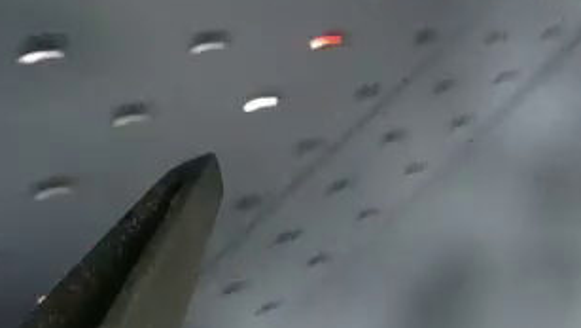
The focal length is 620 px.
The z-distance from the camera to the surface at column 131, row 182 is 162 millimetres.
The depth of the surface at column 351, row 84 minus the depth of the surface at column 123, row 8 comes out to 46 millimetres.
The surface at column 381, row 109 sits 195 millimetres from the camera.
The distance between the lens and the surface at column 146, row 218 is 108 millimetres.
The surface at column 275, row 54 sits 161 millimetres from the camera.
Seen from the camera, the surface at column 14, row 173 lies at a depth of 144 millimetres.
